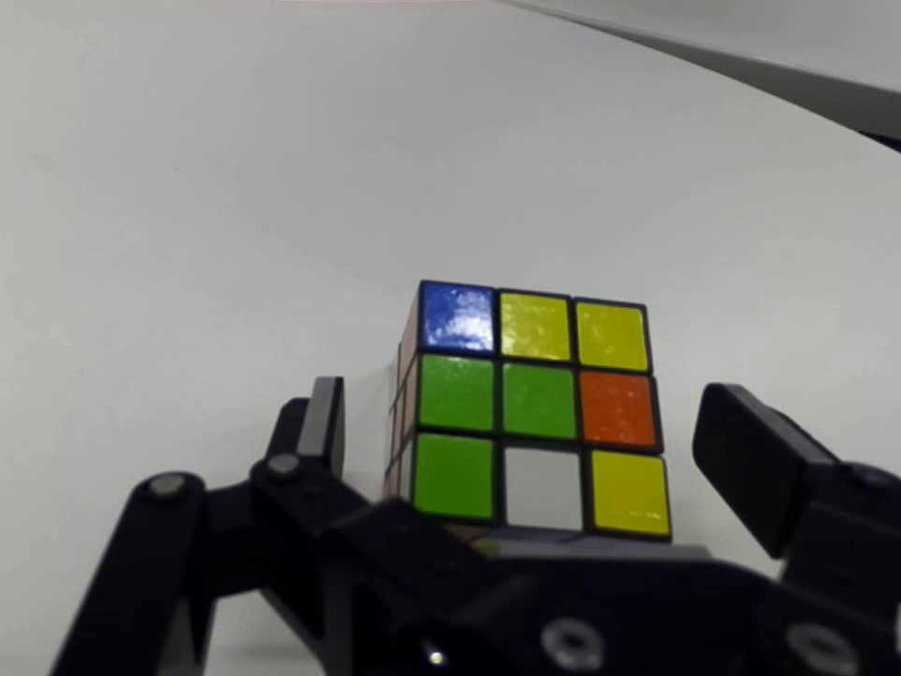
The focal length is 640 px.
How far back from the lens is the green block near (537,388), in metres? 0.136 m
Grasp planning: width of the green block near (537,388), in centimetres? 1.5 cm
